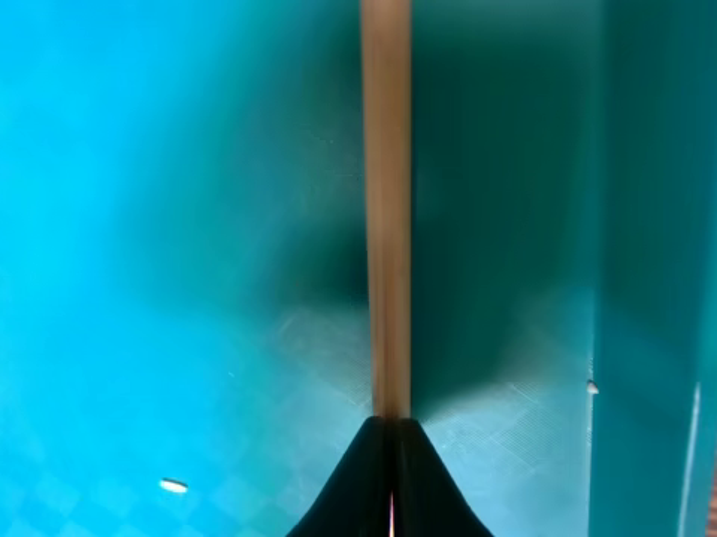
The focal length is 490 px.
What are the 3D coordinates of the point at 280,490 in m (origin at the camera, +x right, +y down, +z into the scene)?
(-0.019, 0.055, 0.121)

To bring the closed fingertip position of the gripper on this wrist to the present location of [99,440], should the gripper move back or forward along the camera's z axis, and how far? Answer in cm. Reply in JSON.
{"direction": "forward", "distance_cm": 3.3}

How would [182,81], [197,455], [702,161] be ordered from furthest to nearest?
[197,455]
[182,81]
[702,161]

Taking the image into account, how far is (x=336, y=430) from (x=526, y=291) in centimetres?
5.3

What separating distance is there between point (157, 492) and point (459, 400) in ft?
0.274

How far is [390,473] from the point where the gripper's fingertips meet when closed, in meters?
0.014

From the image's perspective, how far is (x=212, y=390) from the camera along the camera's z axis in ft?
0.373

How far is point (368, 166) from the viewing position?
8.7 cm

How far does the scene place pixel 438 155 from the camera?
0.084 meters

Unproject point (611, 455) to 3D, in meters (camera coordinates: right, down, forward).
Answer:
(0.053, 0.039, 0.097)

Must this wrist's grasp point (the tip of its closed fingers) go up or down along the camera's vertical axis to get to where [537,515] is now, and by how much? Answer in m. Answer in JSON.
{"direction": "down", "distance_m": 0.023}

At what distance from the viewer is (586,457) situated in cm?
10.1

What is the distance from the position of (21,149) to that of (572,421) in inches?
5.01

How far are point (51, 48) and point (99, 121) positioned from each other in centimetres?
1.5

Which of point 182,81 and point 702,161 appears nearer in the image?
point 702,161

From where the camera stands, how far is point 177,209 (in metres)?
0.099

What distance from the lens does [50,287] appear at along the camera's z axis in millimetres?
114

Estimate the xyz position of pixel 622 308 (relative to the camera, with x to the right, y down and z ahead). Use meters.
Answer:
(0.048, 0.007, 0.085)

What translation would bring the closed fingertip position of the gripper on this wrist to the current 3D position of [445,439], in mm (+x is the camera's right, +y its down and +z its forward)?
(13, 3, 11)

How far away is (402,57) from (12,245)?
0.311 feet

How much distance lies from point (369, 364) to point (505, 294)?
3.2 cm

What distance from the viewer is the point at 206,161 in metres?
0.094

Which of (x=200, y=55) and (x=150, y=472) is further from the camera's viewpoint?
(x=150, y=472)

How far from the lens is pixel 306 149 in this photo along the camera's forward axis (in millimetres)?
89

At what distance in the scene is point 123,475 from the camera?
0.423 ft

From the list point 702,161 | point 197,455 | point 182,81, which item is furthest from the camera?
point 197,455
